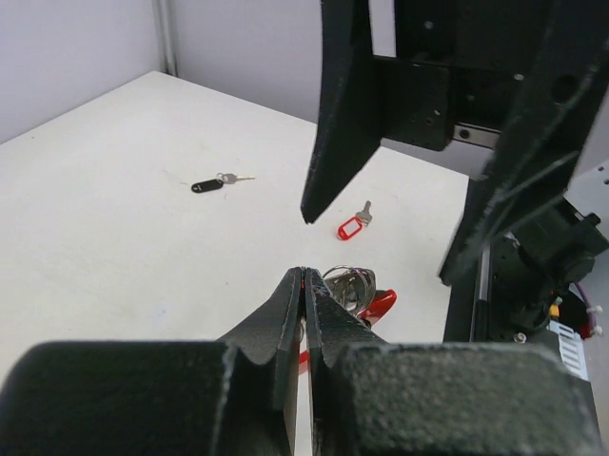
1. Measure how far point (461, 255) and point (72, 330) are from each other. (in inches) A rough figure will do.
16 inches
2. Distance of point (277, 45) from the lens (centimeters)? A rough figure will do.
73 centimeters
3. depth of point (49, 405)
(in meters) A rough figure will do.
0.03 meters
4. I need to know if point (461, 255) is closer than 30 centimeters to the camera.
Yes
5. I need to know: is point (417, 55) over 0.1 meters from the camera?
Yes
